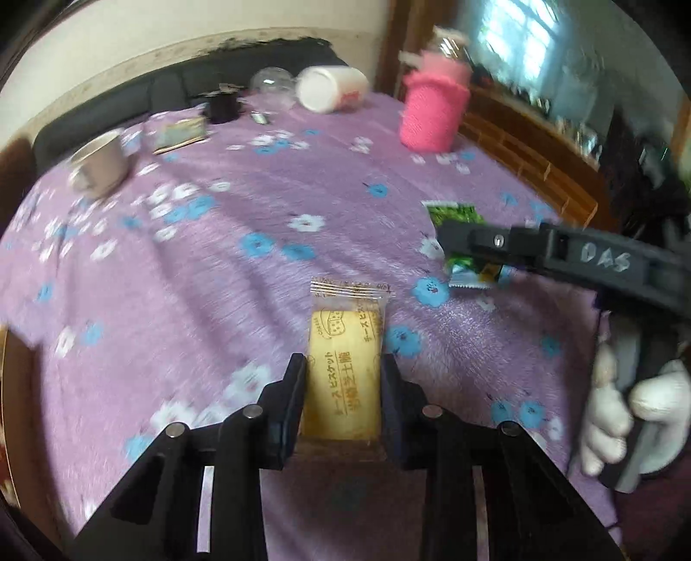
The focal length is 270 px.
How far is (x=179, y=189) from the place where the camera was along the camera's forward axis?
197 millimetres

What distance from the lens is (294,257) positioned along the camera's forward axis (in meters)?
0.175

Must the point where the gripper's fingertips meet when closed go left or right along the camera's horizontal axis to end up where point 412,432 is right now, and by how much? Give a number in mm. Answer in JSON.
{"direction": "right", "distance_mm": 21}

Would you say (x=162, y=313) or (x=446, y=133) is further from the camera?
(x=446, y=133)

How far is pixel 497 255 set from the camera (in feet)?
0.381

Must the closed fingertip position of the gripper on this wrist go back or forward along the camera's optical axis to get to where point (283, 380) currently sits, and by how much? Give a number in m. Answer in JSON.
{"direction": "back", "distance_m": 0.037}

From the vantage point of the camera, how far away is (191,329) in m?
0.137

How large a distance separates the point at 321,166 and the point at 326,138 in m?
0.080

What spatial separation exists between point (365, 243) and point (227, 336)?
11.6 centimetres

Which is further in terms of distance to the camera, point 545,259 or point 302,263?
point 302,263

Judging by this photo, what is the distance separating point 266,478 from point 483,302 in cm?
17.7

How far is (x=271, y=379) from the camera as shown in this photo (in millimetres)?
129

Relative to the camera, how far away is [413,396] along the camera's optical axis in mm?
86

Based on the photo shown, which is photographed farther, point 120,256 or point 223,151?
point 223,151

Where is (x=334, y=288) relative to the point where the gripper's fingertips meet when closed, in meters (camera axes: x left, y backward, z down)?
(0.004, -0.015, -0.037)

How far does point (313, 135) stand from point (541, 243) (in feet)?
1.022

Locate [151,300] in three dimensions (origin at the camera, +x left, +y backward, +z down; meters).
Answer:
(0.125, -0.142, 0.005)

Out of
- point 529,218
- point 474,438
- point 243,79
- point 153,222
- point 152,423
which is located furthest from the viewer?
point 243,79

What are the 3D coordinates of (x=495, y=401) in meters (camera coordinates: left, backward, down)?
(-0.092, -0.131, 0.066)

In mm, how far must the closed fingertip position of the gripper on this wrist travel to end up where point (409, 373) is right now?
39

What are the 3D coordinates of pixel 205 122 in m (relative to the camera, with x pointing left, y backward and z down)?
(0.221, -0.324, -0.274)

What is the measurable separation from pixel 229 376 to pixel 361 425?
0.240 ft

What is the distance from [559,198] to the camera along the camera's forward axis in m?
0.581

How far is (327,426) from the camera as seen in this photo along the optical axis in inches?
3.91

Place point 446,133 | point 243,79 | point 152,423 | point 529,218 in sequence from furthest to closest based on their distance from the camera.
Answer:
point 243,79, point 446,133, point 529,218, point 152,423

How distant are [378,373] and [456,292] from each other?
0.099 m

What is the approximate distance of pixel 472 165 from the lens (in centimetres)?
30.1
